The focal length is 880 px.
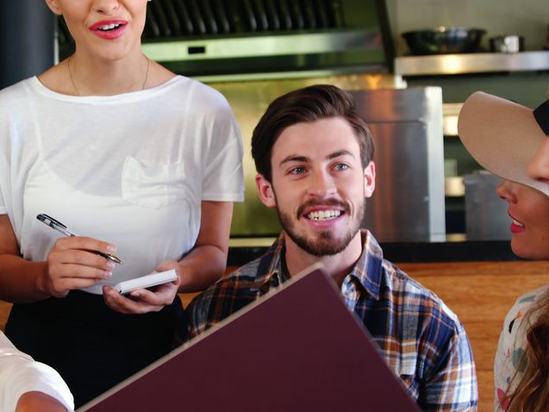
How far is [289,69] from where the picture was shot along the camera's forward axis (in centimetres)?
491

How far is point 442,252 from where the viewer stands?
109 inches

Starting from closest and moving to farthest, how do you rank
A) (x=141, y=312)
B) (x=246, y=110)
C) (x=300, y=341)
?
(x=300, y=341)
(x=141, y=312)
(x=246, y=110)

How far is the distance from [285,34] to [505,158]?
3207 mm

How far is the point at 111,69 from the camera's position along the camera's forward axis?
1623 mm

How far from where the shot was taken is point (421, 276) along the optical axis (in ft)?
9.16

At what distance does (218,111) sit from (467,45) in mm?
3764

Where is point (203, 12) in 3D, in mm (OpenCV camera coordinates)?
(-365, -999, 4545)

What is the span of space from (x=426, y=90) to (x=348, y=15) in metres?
0.56

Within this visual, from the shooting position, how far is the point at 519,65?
505 centimetres

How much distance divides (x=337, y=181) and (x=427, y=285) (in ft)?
4.23

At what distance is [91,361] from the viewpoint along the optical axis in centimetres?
160

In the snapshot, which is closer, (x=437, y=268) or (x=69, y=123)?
(x=69, y=123)

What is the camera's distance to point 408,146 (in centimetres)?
450

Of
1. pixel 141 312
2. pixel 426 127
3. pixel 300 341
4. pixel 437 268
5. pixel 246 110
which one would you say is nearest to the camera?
pixel 300 341

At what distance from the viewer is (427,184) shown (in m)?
4.44

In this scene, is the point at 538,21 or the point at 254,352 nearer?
the point at 254,352

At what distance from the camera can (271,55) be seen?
4802 millimetres

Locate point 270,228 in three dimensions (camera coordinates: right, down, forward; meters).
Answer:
(-0.03, 0.13, 5.20)

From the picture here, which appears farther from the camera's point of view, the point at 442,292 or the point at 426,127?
the point at 426,127

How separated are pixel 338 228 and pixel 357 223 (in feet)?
0.16

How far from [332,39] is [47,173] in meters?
3.14

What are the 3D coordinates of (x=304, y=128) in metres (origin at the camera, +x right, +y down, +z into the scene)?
(0.06, -0.14, 1.64)
